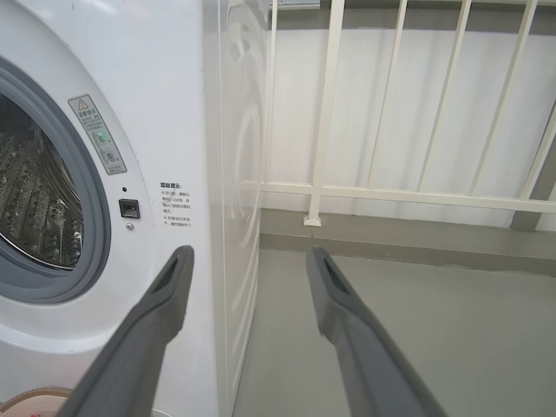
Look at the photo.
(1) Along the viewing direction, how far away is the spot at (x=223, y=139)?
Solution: around 29.1 centimeters
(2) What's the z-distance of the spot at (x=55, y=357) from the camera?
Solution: around 37.6 centimeters
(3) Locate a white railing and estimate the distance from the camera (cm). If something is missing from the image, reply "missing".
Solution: (x=427, y=196), 112.6 centimeters
